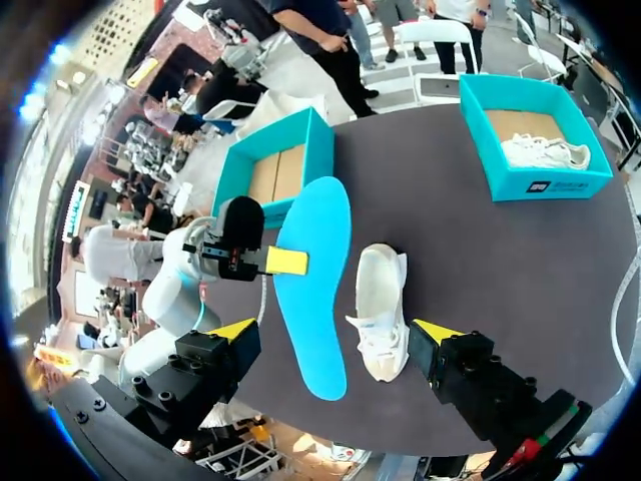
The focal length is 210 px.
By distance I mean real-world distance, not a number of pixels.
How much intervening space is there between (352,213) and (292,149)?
346 millimetres

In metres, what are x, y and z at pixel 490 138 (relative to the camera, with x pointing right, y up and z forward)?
(0.307, 0.214, 0.293)

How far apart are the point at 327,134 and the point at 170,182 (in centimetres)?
412.5

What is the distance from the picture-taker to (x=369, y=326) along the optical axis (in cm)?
30.3

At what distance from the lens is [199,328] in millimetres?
311

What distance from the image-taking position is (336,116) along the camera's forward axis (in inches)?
65.72

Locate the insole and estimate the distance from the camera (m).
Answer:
(315, 282), 0.198 m

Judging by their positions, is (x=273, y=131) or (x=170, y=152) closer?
(x=273, y=131)

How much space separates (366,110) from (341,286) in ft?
4.839

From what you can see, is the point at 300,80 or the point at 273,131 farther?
the point at 300,80

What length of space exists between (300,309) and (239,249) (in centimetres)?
10.0

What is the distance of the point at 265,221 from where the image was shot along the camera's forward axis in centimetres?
58.4

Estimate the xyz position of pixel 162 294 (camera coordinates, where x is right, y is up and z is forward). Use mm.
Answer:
(-288, -79, 258)

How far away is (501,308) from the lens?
329 mm

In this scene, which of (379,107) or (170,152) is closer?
(379,107)

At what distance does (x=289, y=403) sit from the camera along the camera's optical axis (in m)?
0.495

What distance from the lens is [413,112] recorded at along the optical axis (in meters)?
0.506

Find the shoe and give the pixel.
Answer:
(381, 312)

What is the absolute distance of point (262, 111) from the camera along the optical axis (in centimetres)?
123.2
